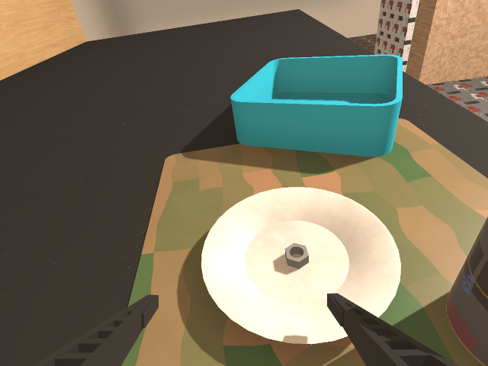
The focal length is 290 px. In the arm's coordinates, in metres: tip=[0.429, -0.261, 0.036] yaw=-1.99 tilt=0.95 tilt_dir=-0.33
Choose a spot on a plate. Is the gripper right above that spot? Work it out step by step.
Plate: at (284, 290)
Going straight down, the gripper lands at: (248, 323)
Offset right in the image ≈ 0.025 m
Offset up in the image ≈ 0.028 m
Image right, in the arm's axes = (cos(yaw), sin(yaw)) = (cos(-1.99), sin(-1.99)) = (-0.407, -0.913)
Image up, in the arm's axes = (-sin(yaw), cos(yaw)) = (0.913, -0.407)
Move = offset right × image right + offset up × image up = 0.025 × (-0.407, -0.913) + 0.028 × (0.913, -0.407) = (0.015, -0.034) m
Goal = tip + move = (0.429, -0.261) + (0.015, -0.034) = (0.444, -0.295) m
Distance to move = √(0.015² + (-0.034)²) = 0.037 m
Lined up (within 0.02 m)? 0.037 ≥ 0.02, so no
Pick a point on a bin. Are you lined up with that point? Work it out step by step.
Bin: at (322, 119)
Going straight down, the gripper lands at: (248, 323)
Offset right in the image ≈ 0.091 m
Offset up in the image ≈ 0.211 m
Image right, in the arm's axes = (cos(yaw), sin(yaw)) = (cos(-1.99), sin(-1.99)) = (-0.407, -0.913)
Image up, in the arm's axes = (-sin(yaw), cos(yaw)) = (0.913, -0.407)
Move = offset right × image right + offset up × image up = 0.091 × (-0.407, -0.913) + 0.211 × (0.913, -0.407) = (0.156, -0.169) m
Goal = tip + move = (0.429, -0.261) + (0.156, -0.169) = (0.585, -0.430) m
Distance to move = √(0.156² + (-0.169)²) = 0.230 m
Lined up (within 0.02 m)? 0.230 ≥ 0.02, so no
